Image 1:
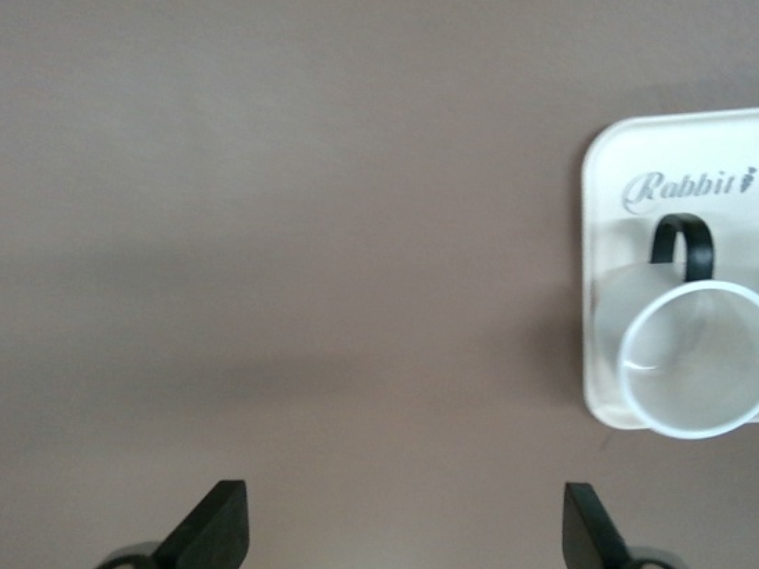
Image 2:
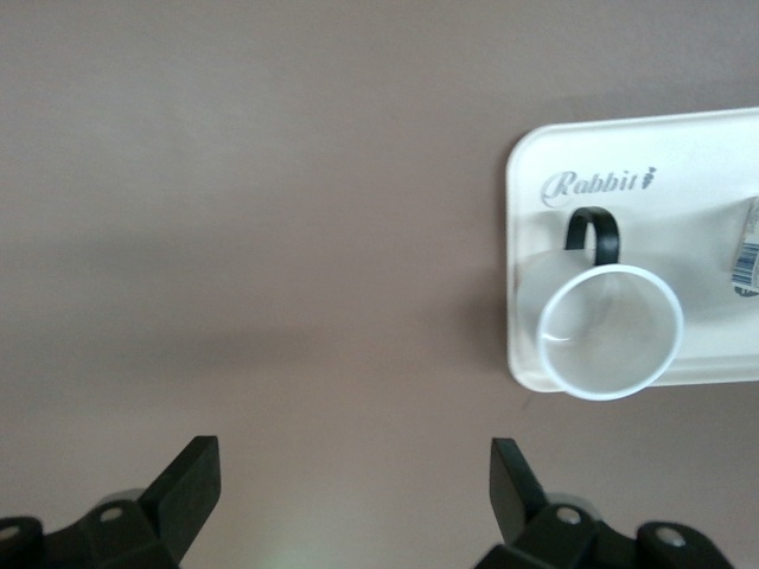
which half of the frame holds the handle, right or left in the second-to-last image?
right
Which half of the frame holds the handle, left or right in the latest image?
right
